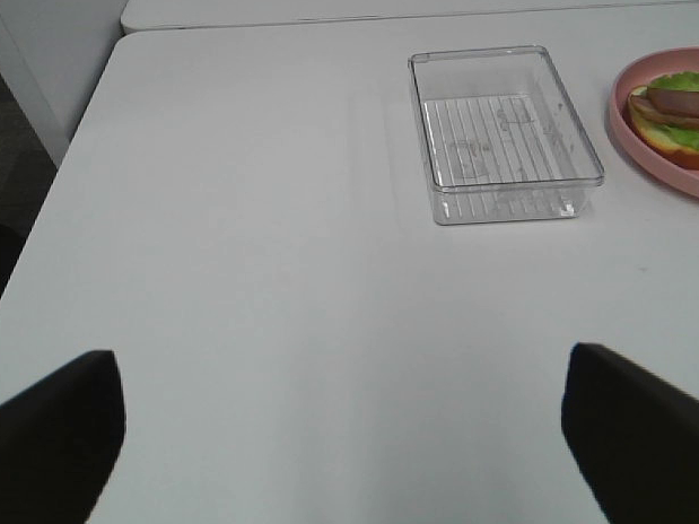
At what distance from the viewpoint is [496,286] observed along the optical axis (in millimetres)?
432

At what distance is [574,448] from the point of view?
12.0cm

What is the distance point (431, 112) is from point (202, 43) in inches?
11.67

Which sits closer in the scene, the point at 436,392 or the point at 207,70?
the point at 436,392

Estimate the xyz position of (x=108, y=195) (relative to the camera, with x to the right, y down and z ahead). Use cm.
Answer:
(-21.8, -6.0, 50.4)

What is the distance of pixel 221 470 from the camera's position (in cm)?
35.3

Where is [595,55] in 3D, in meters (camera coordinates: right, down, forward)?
(0.270, -0.227, 0.613)

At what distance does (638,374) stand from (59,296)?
1.427ft

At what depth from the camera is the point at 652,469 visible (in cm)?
9.4

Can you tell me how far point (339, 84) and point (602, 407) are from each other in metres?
0.54

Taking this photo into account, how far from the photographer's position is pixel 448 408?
0.37m

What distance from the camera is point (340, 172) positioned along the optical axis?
0.52 metres

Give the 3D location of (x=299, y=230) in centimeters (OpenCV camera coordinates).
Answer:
(-4.2, -2.6, 47.2)

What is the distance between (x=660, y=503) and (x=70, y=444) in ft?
0.33

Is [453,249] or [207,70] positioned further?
[207,70]

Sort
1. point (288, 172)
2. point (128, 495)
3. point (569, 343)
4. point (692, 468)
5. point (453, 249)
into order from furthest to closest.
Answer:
1. point (288, 172)
2. point (453, 249)
3. point (569, 343)
4. point (128, 495)
5. point (692, 468)

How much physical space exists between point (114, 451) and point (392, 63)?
57.4 cm

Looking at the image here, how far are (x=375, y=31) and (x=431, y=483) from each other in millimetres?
520

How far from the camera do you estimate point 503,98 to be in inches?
22.55

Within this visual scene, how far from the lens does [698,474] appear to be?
3.26 inches

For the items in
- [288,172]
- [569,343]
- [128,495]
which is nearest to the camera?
[128,495]

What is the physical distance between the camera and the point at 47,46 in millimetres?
545

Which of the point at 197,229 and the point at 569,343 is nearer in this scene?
the point at 569,343
